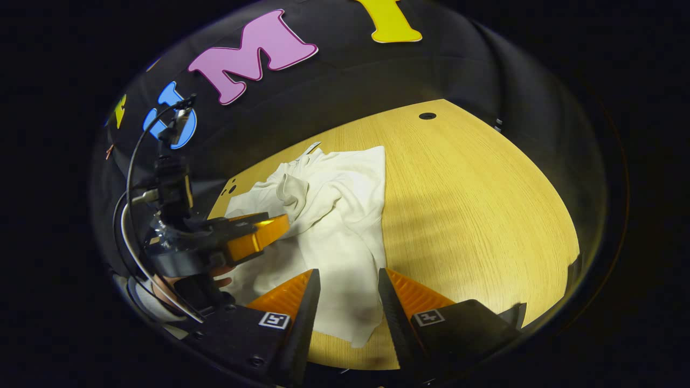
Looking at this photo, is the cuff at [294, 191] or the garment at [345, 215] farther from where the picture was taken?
The cuff.
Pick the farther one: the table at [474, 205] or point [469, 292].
The table at [474, 205].
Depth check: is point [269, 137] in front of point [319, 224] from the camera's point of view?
No.
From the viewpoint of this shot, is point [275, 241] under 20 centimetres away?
No.
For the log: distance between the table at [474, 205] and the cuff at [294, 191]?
34.5 centimetres.
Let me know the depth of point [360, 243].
24.9 centimetres.
